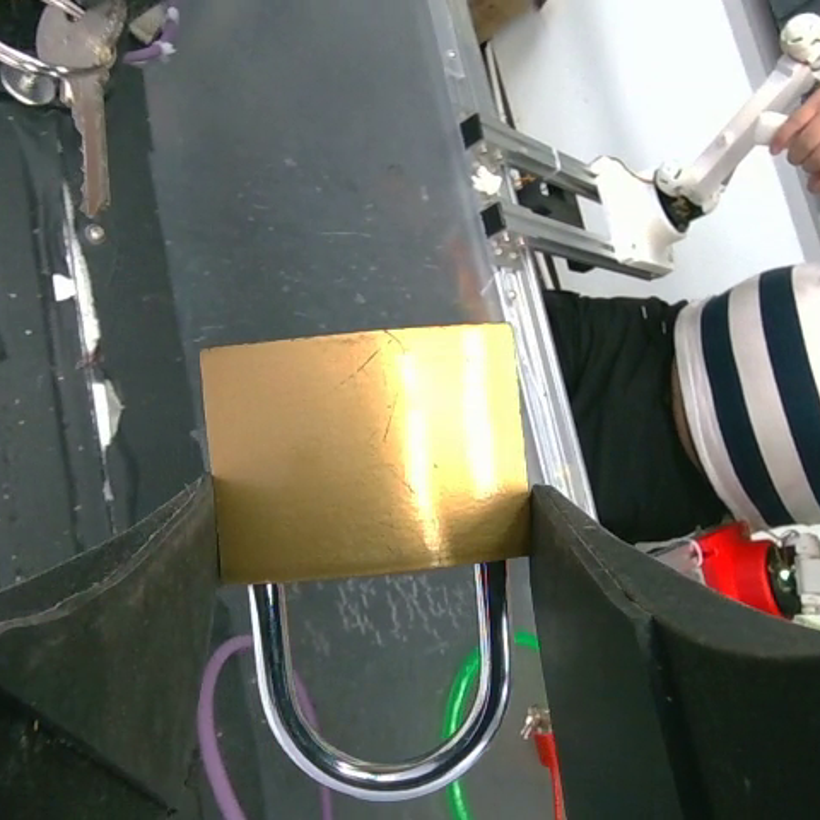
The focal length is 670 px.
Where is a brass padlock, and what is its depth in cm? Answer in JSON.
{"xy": [368, 451], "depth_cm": 13.4}
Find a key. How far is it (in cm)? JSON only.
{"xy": [76, 43], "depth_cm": 41.0}
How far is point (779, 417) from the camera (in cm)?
82.6
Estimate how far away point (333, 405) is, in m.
0.13
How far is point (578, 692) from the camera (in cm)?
10.2
